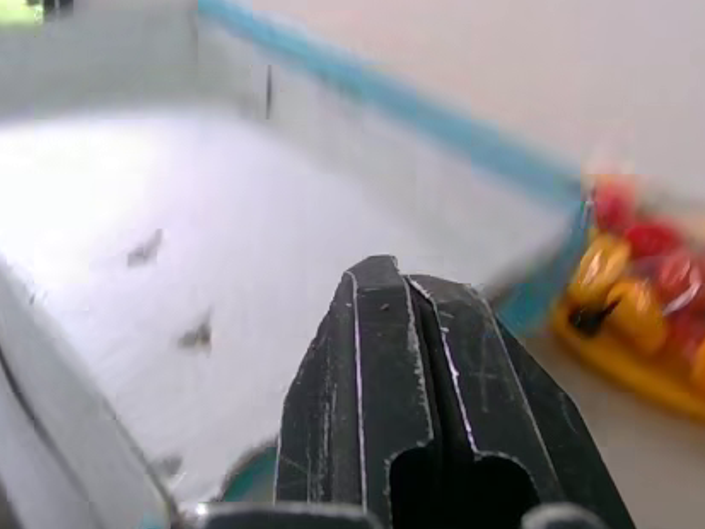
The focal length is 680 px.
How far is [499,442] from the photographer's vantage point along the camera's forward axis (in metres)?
0.061

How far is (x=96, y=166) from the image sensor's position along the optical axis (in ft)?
0.896

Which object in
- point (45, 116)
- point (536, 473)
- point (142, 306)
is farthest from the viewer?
point (45, 116)

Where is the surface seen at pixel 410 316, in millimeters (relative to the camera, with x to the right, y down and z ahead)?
(6, 6, 74)

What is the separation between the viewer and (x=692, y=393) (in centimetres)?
33.8

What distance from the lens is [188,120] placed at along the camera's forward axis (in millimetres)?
314

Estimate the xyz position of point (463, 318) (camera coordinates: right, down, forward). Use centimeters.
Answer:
(1.2, 0.6, 7.5)

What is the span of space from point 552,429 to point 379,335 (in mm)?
19

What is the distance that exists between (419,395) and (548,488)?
1.4cm

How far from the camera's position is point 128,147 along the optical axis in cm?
28.7

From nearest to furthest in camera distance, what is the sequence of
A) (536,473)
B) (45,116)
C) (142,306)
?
(536,473) → (142,306) → (45,116)

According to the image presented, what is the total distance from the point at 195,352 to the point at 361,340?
13.0 cm

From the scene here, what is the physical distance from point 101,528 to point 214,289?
77 millimetres

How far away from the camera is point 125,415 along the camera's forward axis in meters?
0.171

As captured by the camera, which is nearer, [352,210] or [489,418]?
[489,418]

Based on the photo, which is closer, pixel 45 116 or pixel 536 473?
pixel 536 473

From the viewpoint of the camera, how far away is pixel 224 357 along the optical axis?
192mm

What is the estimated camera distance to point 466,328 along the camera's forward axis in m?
0.073

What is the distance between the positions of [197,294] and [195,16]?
0.685 ft

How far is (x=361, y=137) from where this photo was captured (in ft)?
0.946

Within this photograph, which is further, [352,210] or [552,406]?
[352,210]

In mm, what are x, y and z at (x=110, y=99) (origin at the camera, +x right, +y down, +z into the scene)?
(-117, -79, 322)

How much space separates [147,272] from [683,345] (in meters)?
0.284
